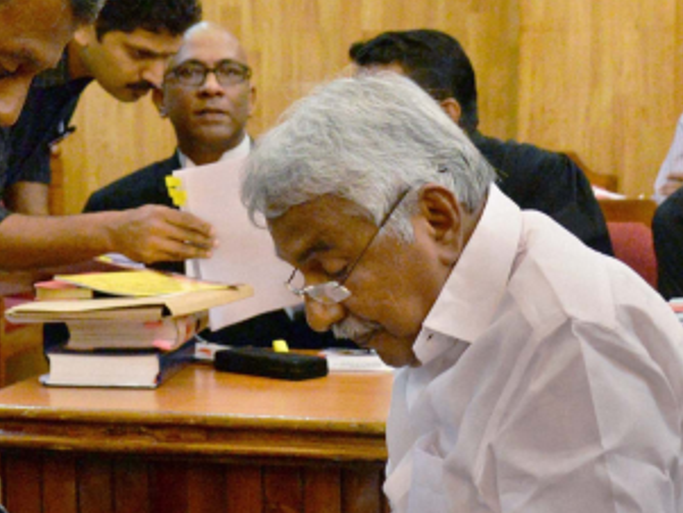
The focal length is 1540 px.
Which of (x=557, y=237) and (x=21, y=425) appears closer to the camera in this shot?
(x=557, y=237)

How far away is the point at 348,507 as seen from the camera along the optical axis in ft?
7.68

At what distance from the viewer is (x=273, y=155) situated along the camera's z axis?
4.83 feet

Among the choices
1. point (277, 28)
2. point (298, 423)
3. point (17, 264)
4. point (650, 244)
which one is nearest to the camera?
point (298, 423)

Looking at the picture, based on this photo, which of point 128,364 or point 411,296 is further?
point 128,364

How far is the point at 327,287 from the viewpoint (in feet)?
4.84

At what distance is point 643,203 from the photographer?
435 cm

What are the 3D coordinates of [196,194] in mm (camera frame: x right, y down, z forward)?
(-252, -109, 2682)

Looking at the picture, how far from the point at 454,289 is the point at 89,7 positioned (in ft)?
1.37

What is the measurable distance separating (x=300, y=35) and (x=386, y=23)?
0.36m

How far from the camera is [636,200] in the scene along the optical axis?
435 cm

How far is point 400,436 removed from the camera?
158cm

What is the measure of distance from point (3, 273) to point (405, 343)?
145 cm

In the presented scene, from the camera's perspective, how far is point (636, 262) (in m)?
4.19

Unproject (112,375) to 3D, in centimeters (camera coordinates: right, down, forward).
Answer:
(-38, 20, 255)

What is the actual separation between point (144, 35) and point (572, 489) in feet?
5.56

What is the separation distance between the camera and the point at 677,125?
5.77m

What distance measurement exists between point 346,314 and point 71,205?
17.1ft

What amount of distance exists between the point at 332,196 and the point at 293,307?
1620 millimetres

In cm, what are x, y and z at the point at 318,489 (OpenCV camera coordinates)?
(-3, 35, 234)

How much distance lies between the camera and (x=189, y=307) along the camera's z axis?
2489 millimetres

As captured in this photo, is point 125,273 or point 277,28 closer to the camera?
point 125,273

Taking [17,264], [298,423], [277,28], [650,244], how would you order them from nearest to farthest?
1. [298,423]
2. [17,264]
3. [650,244]
4. [277,28]
